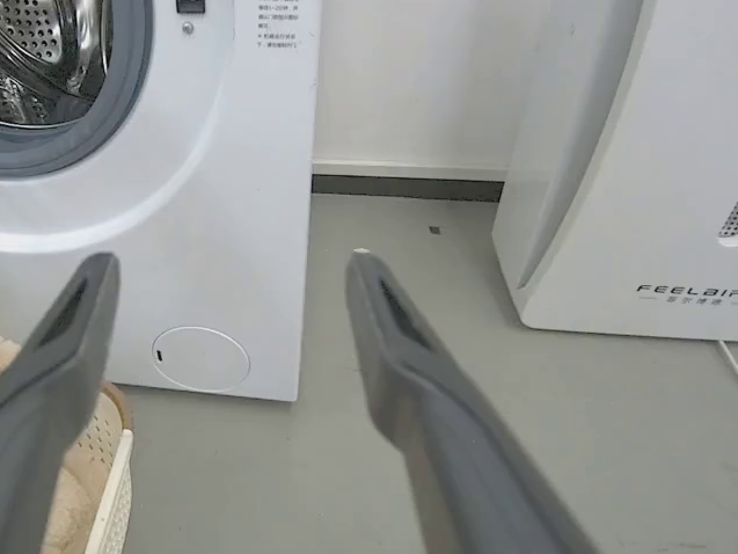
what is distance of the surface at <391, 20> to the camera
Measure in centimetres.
Its depth is about 88.7 cm.
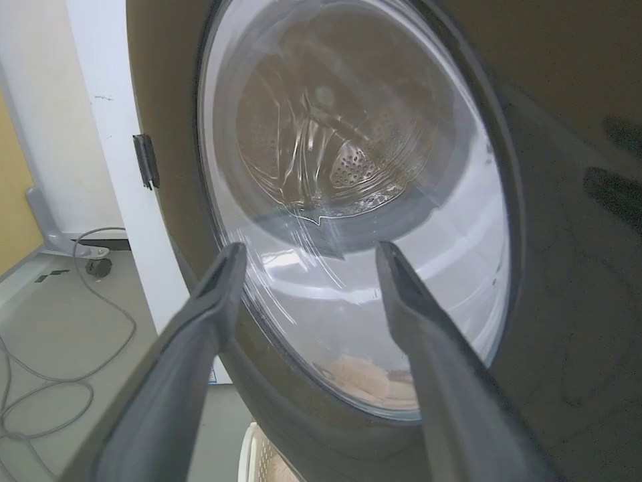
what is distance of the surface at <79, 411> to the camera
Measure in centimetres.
Its depth is about 60.3 cm.
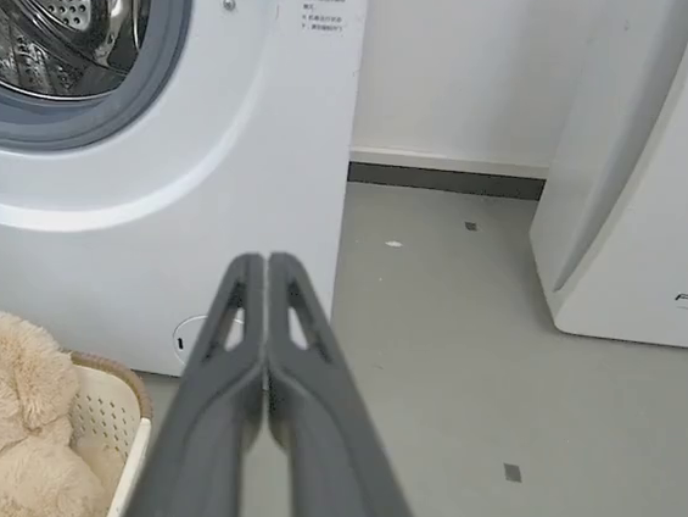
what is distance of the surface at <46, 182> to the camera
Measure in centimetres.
Its depth is about 54.4 cm.
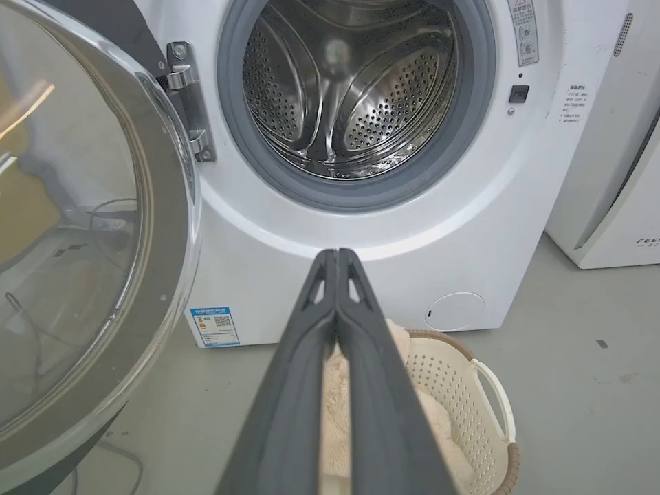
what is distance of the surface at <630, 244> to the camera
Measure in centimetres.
Its depth is about 76.9 cm.
